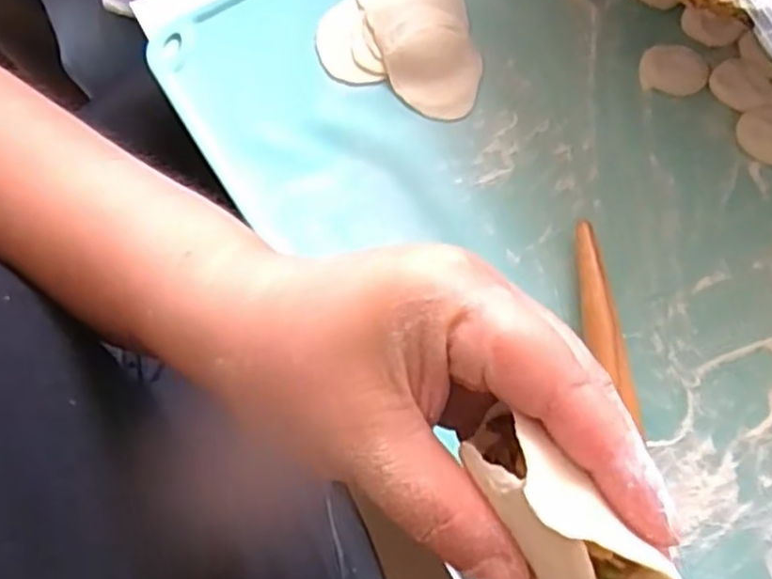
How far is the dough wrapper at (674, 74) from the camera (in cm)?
46.9
